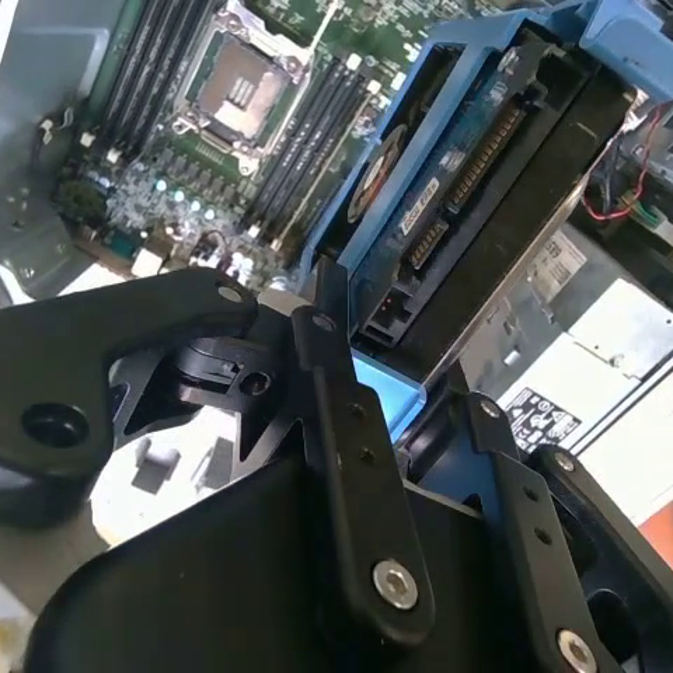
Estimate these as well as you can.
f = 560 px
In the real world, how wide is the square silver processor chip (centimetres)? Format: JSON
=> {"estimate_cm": 4.9}
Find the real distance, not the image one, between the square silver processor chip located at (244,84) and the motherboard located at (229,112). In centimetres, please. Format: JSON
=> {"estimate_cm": 2.3}
